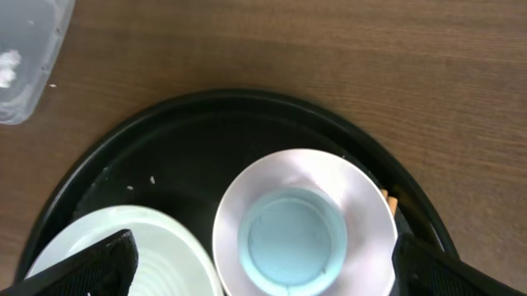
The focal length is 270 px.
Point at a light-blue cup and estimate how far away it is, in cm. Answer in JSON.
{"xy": [291, 231], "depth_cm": 20.9}
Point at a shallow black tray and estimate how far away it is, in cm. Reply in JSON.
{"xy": [187, 143], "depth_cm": 25.9}
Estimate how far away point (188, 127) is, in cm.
26.3
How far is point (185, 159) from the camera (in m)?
0.255
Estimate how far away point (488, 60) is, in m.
0.235
